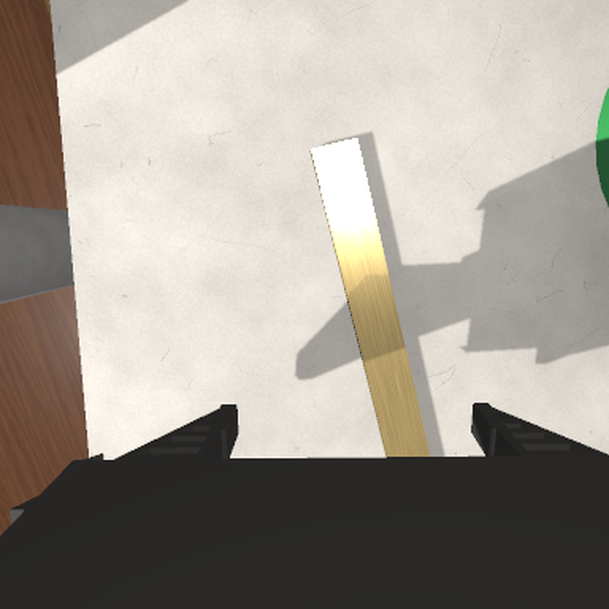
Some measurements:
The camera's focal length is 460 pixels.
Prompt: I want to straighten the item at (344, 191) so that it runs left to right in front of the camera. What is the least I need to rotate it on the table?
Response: roughly 75 degrees

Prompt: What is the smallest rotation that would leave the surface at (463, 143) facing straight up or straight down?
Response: roughly 0 degrees

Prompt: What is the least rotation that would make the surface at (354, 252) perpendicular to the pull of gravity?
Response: roughly 0 degrees

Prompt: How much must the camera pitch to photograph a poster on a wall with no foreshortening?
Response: roughly 81 degrees

